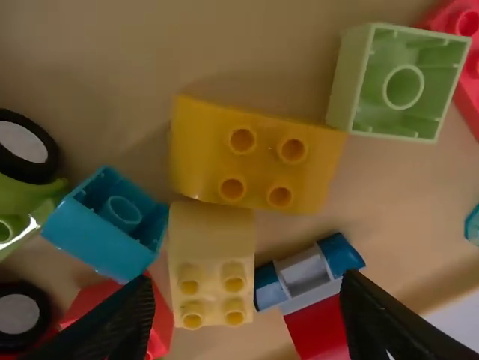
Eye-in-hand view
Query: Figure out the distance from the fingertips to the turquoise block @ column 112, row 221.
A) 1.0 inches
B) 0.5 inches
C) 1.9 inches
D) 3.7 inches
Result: C) 1.9 inches
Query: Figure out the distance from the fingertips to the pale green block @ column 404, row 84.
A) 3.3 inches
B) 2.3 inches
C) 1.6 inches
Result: A) 3.3 inches
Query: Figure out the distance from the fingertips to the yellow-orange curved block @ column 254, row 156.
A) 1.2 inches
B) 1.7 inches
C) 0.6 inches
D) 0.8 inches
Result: B) 1.7 inches
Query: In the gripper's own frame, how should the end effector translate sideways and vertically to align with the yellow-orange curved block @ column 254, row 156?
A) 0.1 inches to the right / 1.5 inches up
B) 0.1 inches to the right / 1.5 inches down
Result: A) 0.1 inches to the right / 1.5 inches up
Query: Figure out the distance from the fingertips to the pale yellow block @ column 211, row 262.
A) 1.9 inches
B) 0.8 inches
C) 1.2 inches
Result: B) 0.8 inches
